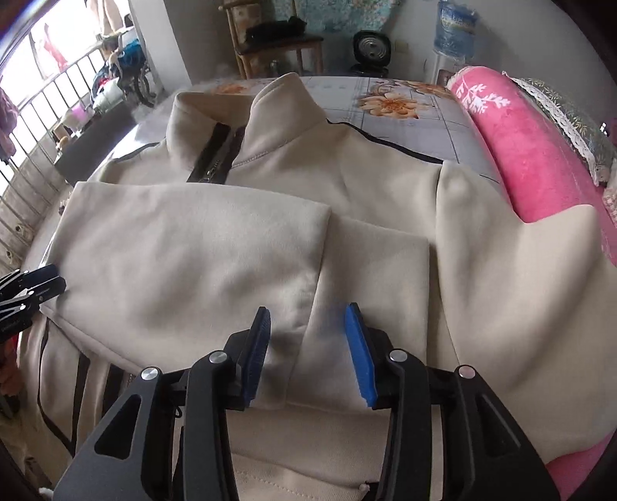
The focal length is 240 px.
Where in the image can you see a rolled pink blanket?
(540, 154)

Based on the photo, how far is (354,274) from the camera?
0.125 m

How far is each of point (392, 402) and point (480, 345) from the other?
0.070 meters

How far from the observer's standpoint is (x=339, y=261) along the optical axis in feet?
0.420

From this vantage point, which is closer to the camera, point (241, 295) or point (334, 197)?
point (241, 295)

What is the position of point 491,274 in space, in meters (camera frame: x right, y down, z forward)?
(0.114, 0.012, 0.113)

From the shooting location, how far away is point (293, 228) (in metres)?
0.138

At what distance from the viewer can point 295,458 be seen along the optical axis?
0.091 m

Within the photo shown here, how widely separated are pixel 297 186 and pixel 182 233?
9.4 cm

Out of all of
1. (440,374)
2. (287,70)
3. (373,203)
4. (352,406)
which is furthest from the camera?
(287,70)

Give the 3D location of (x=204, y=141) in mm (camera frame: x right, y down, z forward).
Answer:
(-101, -114, 203)

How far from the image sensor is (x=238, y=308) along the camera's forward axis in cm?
13.5

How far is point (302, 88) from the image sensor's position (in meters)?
0.173

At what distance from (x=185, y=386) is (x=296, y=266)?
84 millimetres

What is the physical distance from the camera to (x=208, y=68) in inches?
44.42

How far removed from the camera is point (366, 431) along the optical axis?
9.3 cm

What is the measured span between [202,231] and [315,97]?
0.248 meters
